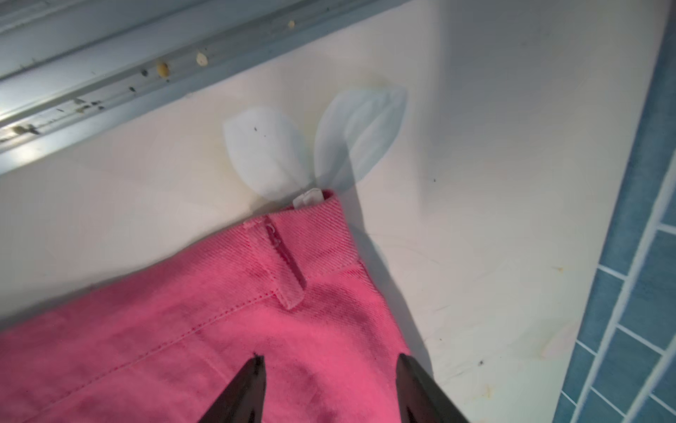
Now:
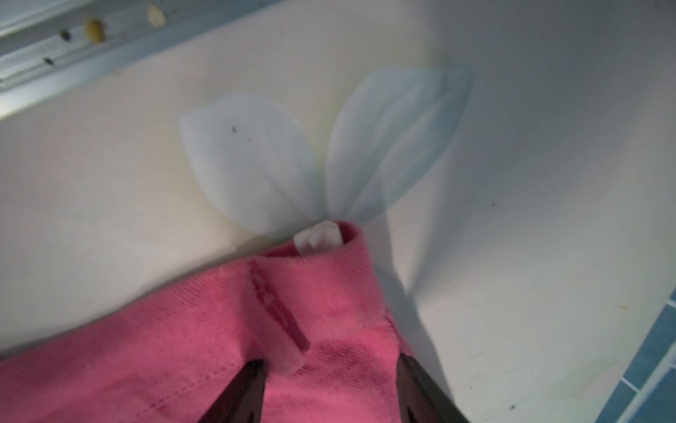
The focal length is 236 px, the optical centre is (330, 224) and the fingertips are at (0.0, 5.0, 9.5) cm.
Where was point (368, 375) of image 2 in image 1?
[351, 313]
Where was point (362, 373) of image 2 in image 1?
[345, 311]
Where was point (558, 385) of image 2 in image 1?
[519, 342]
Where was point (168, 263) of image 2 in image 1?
[210, 221]
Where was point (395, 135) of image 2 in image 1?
[359, 131]
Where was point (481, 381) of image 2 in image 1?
[448, 334]
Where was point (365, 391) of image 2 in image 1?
[349, 326]
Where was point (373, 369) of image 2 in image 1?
[354, 310]
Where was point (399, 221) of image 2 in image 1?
[366, 192]
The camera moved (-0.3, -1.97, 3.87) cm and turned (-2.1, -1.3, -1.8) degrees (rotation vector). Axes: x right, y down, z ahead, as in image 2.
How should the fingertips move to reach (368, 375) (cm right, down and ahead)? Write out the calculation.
Same point in image 1: (351, 313)
Lens distortion: small
Corrected for the turn = (351, 313) rotated by (2.1, 1.3, 1.8) degrees = (353, 304)
Shift in y = 304 - 375 = -71 px
Pixels from centre = 304 - 224 = 80 px
Depth = (focal length * move down - pixels from centre * move ahead) / shift = (236 * (-1.97) - 80 * 3.87) / (-71) = (-464.92 - 309.6) / (-71) = -774.52 / (-71) = 10.9 cm
Right of the camera ~ 1.8 cm
Down from the camera ~ 6.5 cm
From the fingertips = (right, down, depth) - fingertips = (1.8, 6.5, 10.9) - (0.0, 5.0, 9.5) = (1.8, 1.5, 1.4) cm
Would closing now pinch that exact spot? no
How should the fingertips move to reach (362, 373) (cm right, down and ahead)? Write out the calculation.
Same point in image 1: (345, 311)
Lens distortion: small
Corrected for the turn = (345, 311) rotated by (2.1, 1.3, 1.8) degrees = (348, 302)
Shift in y = 302 - 373 = -71 px
Pixels from centre = 302 - 224 = 78 px
Depth = (focal length * move down - pixels from centre * move ahead) / shift = (236 * (-1.97) - 78 * 3.87) / (-71) = (-464.92 - 301.86) / (-71) = -766.78 / (-71) = 10.8 cm
Right of the camera ~ 1.4 cm
Down from the camera ~ 6.3 cm
From the fingertips = (right, down, depth) - fingertips = (1.4, 6.3, 10.8) - (0.0, 5.0, 9.5) = (1.4, 1.3, 1.3) cm
Would closing now pinch that exact spot? maybe
